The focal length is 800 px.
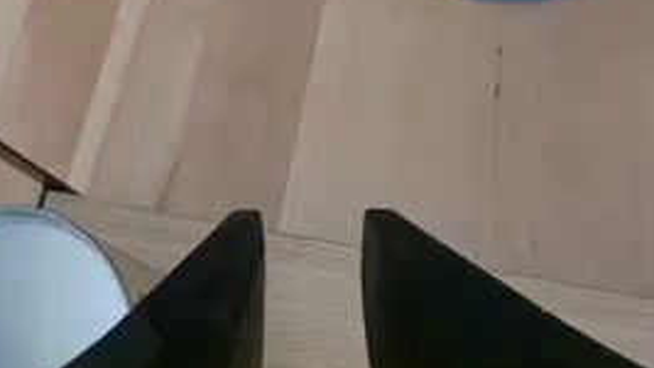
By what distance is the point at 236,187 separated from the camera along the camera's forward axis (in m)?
0.318

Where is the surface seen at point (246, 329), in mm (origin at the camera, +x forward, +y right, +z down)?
(77, -8, 14)

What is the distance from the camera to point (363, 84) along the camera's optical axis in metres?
0.323

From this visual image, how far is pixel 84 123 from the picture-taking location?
337mm

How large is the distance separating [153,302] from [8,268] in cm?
11.0

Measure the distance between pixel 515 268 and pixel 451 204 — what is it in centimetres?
3.1

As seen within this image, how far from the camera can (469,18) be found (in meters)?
0.325

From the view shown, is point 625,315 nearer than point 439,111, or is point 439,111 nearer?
point 625,315

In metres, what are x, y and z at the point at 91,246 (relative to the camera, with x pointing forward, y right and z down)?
(0.169, -0.051, 0.014)

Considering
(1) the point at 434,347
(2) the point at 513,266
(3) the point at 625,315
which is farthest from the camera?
(2) the point at 513,266

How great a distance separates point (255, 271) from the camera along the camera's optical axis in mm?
86

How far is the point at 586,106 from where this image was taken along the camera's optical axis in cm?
30.7

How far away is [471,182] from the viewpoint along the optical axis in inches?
12.00

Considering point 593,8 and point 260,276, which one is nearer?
point 260,276

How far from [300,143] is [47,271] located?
162 millimetres

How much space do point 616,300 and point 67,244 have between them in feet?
0.521

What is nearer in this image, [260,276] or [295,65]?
[260,276]

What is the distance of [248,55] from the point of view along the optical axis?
33.5cm

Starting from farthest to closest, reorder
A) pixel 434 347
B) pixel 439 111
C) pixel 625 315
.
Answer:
1. pixel 439 111
2. pixel 625 315
3. pixel 434 347

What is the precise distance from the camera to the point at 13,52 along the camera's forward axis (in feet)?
1.161

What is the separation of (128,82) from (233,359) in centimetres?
28.9

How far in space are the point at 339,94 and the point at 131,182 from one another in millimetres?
93

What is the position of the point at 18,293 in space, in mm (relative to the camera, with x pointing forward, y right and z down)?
(170, -68, 24)
